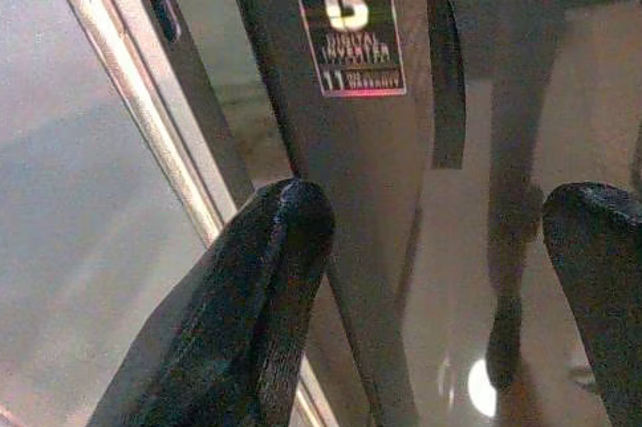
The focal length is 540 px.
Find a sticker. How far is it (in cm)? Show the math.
Position in the image: (348, 16)
Edge pixels: (310, 46), (397, 33)
Size in the image = sqrt((397 - 310)**2 + (46 - 33)**2) = 88 px
Actual size ~ 4.3 cm
Depth = focal length * actual size / size in the image = 540 * 4.3 / 88 = 26.4 cm
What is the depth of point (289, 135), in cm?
30.1
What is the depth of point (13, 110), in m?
0.175
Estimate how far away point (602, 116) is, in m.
0.269
